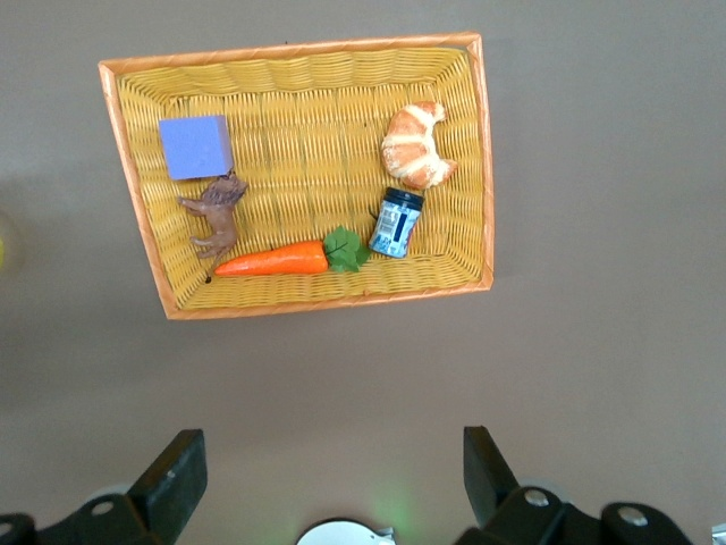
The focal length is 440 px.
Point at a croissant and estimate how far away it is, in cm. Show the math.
Location: (412, 159)
Edges: (407, 105), (425, 188)
Span in pixels = sqrt((425 - 407)^2 + (188 - 105)^2) = 85 px
True span: about 9.3 cm
Distance = focal length * true span / span in pixels = 440 * 9.3 / 85 = 48.1 cm
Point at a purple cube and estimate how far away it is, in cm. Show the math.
Location: (197, 150)
Edges: (163, 150), (229, 143)
Span in pixels = sqrt((229 - 163)^2 + (150 - 143)^2) = 66 px
True span: about 6.7 cm
Distance = focal length * true span / span in pixels = 440 * 6.7 / 66 = 44.7 cm
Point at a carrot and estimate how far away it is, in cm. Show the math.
Location: (303, 258)
Edges: (232, 259), (325, 256)
Span in pixels = sqrt((325 - 232)^2 + (259 - 256)^2) = 93 px
True span: about 11.7 cm
Distance = focal length * true span / span in pixels = 440 * 11.7 / 93 = 55.4 cm
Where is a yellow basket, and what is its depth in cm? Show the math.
Location: (309, 108)
Edges: (131, 191), (491, 161)
Span in pixels = sqrt((491 - 131)^2 + (191 - 161)^2) = 361 px
True span: about 39.1 cm
Distance = focal length * true span / span in pixels = 440 * 39.1 / 361 = 47.7 cm
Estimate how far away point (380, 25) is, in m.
0.498
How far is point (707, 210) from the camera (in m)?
0.585
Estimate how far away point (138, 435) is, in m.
0.619
